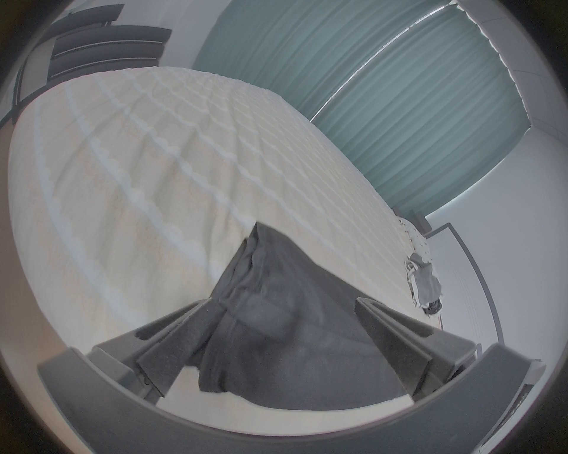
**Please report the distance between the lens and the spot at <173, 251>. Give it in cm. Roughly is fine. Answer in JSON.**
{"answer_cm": 12}

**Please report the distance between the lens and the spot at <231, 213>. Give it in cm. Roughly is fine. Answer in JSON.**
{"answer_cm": 18}

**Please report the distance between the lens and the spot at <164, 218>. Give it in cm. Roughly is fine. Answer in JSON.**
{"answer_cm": 13}

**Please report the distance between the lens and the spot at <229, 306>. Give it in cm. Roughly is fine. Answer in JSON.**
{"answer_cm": 12}

